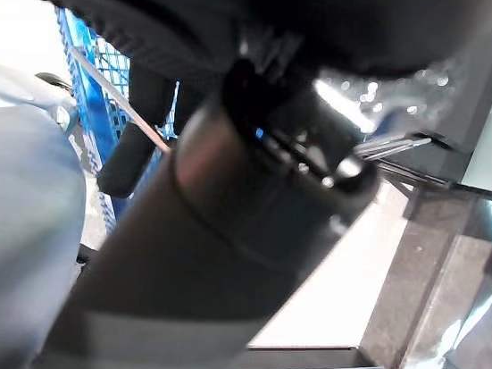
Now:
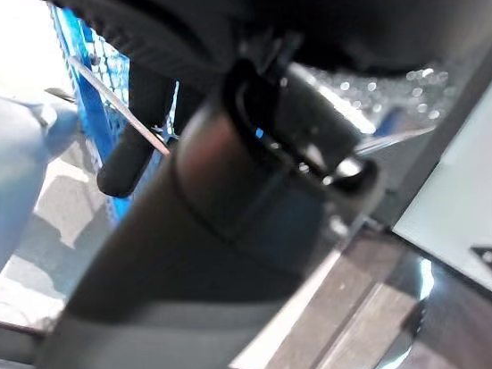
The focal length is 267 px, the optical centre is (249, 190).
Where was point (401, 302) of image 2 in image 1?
[480, 248]
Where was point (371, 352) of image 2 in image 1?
[463, 300]
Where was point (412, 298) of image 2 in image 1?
[489, 243]
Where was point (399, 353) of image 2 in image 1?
[487, 295]
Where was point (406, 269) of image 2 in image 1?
[479, 217]
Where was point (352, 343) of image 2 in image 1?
[445, 296]
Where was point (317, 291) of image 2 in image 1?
[395, 259]
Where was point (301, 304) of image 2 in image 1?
[382, 274]
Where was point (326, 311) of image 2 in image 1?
[410, 274]
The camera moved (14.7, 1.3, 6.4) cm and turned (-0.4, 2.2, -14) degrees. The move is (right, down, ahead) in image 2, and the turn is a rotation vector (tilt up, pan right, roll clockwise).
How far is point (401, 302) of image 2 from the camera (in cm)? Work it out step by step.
Match in image 1: (480, 248)
Lens distortion: small
Without the rotation = (480, 248) rotated by (0.4, -2.2, 14) degrees = (443, 296)
Parallax in x = 443 − 401 = 42 px
Pixels from centre = 443 − 249 = 194 px
Depth = (focal length × move right − pixels from centre × move ahead) ÷ parallax = (267 × 14.7 − 194 × 6.4) ÷ 42 = (3924.9 − 1241.6) ÷ 42 = 2683.3 ÷ 42 = 63.9 cm
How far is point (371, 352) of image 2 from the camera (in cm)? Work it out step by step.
Match in image 1: (463, 300)
Lens distortion: small
Without the rotation = (463, 300) rotated by (0.4, -2.2, 14) degrees = (415, 341)
Parallax in x = 415 − 371 = 44 px
Pixels from centre = 415 − 249 = 166 px
Depth = (focal length × move right − pixels from centre × move ahead) ÷ parallax = (267 × 14.7 − 166 × 6.4) ÷ 44 = (3924.9 − 1062.4) ÷ 44 = 2862.5 ÷ 44 = 65.1 cm
